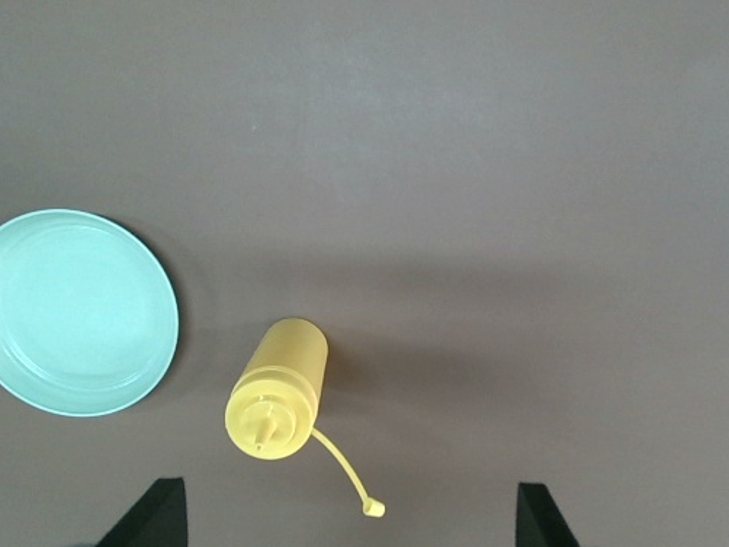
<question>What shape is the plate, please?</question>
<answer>Round, like a circle</answer>
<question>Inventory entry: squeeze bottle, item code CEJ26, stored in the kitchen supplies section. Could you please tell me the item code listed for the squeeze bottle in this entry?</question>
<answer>The item code listed for the squeeze bottle is CEJ26.</answer>
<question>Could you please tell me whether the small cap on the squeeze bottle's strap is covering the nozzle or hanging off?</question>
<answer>The small cap is off the nozzle and hanging to the side on its strap.</answer>
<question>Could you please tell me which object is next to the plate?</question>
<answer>A squeeze bottle is next to the plate.</answer>
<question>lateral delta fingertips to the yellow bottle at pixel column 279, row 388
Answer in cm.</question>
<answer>Left: 6.5 cm.</answer>
